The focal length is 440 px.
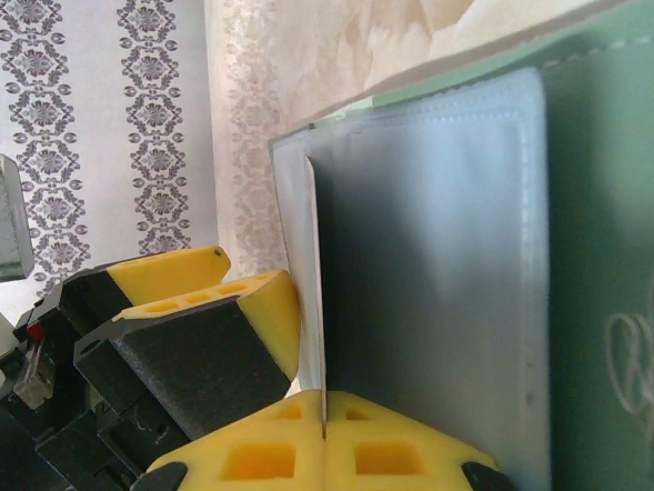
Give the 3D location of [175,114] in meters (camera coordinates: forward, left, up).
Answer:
(0.591, 0.205, 0.177)

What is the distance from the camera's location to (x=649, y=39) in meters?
0.045

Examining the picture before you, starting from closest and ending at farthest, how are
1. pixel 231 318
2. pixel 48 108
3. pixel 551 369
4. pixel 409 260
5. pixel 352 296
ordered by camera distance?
pixel 551 369, pixel 409 260, pixel 352 296, pixel 231 318, pixel 48 108

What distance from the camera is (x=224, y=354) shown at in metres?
0.132

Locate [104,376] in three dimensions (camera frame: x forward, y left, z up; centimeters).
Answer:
(12.0, 6.2, -3.6)

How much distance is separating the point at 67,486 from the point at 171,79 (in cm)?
53.7

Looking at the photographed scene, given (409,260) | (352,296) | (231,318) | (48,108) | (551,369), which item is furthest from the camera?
(48,108)

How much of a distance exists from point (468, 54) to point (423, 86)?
13 mm

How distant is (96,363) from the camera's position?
11.9 cm

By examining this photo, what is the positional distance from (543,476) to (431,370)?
0.026 m

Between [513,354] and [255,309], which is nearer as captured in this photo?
[513,354]

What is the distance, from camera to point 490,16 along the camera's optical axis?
6.9cm

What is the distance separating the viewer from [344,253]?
0.114 metres

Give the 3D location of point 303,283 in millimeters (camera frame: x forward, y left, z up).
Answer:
(149, 8, -13)

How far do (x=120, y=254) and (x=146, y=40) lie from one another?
28.6 centimetres

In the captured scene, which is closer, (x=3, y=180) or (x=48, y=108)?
(x=3, y=180)

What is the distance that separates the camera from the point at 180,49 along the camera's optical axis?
579 mm

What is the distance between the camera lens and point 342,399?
3.33 inches

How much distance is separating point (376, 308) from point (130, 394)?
77mm

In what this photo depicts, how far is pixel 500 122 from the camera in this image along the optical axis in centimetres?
6.0

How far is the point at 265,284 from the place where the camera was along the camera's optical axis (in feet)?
0.481

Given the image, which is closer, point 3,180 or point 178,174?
point 3,180
